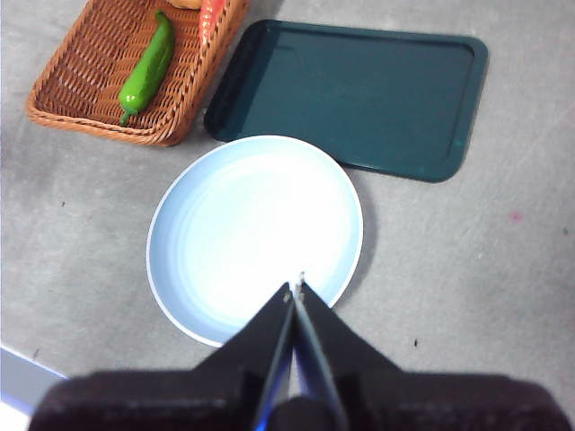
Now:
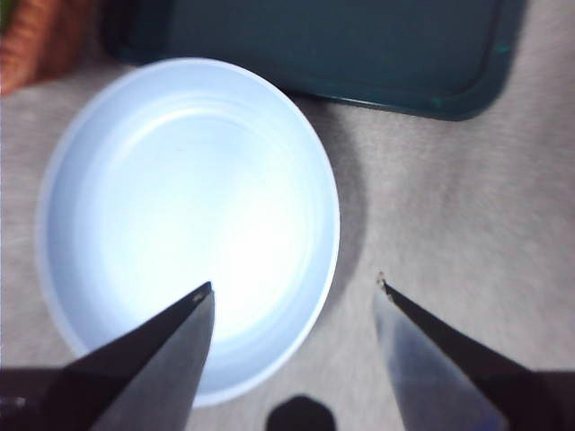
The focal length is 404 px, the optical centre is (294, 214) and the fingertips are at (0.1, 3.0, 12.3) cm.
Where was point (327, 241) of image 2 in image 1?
[354, 242]
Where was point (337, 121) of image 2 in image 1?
[359, 180]
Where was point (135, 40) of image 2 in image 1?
[228, 125]
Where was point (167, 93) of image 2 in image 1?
[249, 155]
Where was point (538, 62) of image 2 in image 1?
[481, 152]
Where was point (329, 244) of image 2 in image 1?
[354, 246]
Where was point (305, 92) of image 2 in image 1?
[340, 160]
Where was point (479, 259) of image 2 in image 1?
[449, 261]
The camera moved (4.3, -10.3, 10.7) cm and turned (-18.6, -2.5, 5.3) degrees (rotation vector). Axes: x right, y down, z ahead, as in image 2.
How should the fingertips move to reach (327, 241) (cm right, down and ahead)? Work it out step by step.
In image 1: (354, 242)
Lens distortion: small
With the camera's turn undone = (354, 242) rotated by (18.6, 2.5, -5.3) degrees = (371, 101)
Disparity in y = 101 - 241 = -140 px
Pixels from centre = 101 - 214 = -113 px
Depth = (focal length * move down - pixels from centre * move ahead) / disparity = (404 * (-10.3) - (-113) * 10.7) / (-140) = (-4161.2 - (-1209.1)) / (-140) = -2952.1 / (-140) = 21.1 cm
Right of the camera = (x - centre x) * depth / focal length = (327 - 294) * 21.1 / 404 = 1.7 cm
Down from the camera = (y - centre y) * depth / focal length = (241 - 214) * 21.1 / 404 = 1.4 cm
From the fingertips = (right, down, depth) - fingertips = (1.7, 1.4, 21.1) - (0.1, 3.0, 12.3) = (1.6, -1.6, 8.8) cm
Would closing now pinch that exact spot? no
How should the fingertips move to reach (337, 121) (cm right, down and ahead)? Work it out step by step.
In image 1: (359, 180)
Lens distortion: small
With the camera's turn undone = (359, 180) rotated by (18.6, 2.5, -5.3) degrees = (374, 31)
Disparity in y = 31 - 121 = -90 px
Pixels from centre = 31 - 214 = -183 px
Depth = (focal length * move down - pixels from centre * move ahead) / disparity = (404 * (-10.3) - (-183) * 10.7) / (-90) = (-4161.2 - (-1958.1)) / (-90) = -2203.1 / (-90) = 24.5 cm
Right of the camera = (x - centre x) * depth / focal length = (337 - 294) * 24.5 / 404 = 2.6 cm
Down from the camera = (y - centre y) * depth / focal length = (121 - 214) * 24.5 / 404 = -5.6 cm
From the fingertips = (right, down, depth) - fingertips = (2.6, -5.6, 24.5) - (0.1, 3.0, 12.3) = (2.5, -8.6, 12.2) cm
Would closing now pinch that exact spot? no
